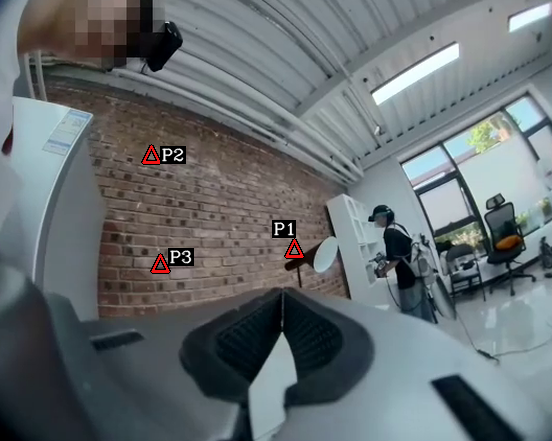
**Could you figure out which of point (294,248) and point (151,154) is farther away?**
For point (294,248) versus point (151,154), the deeper object is point (294,248).

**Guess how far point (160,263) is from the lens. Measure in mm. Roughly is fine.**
Point (160,263) has a depth from the camera of 713 mm.

